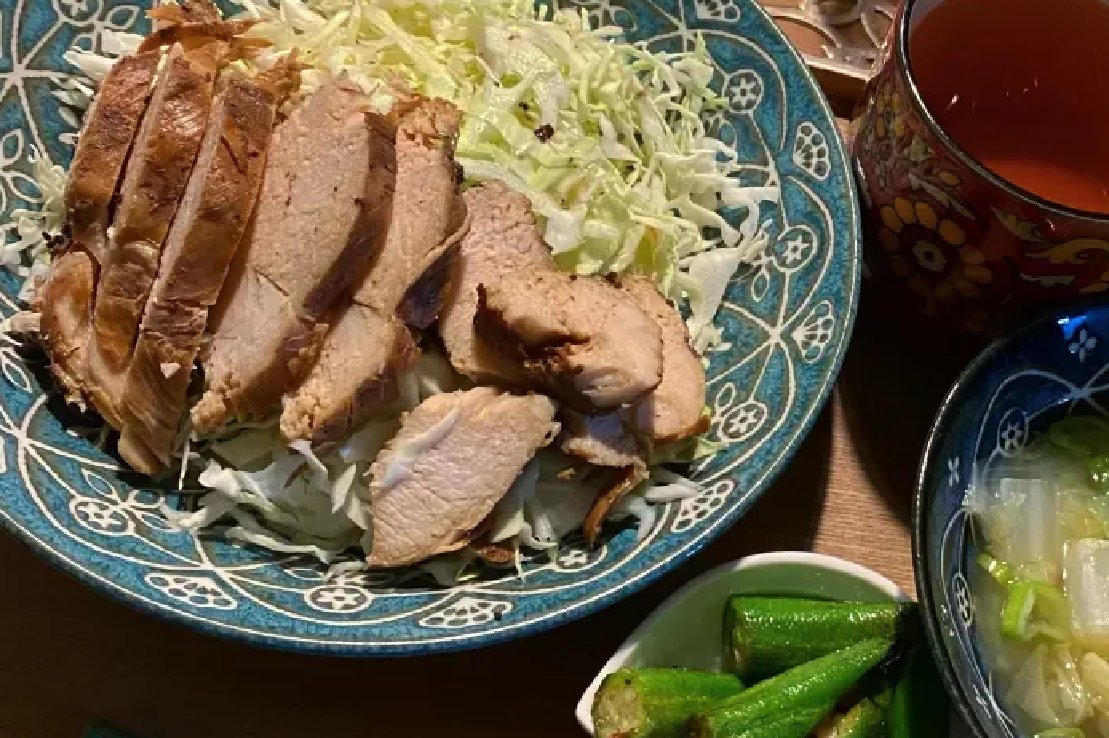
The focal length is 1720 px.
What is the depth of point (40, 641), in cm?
40.4
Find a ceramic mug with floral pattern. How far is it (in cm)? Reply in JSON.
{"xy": [1036, 235], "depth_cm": 42.8}
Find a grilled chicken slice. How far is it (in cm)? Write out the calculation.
Location: (195, 269)
Edges: (135, 467), (253, 83)
Size in pixels = √((253 - 135)² + (467 - 83)²) = 402 px
Physical size ≈ 9.7 cm
Depth = focal length × physical size / size in pixels = 1720 × 9.7 / 402 = 41.5 cm
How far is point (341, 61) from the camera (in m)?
0.480
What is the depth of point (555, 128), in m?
0.485
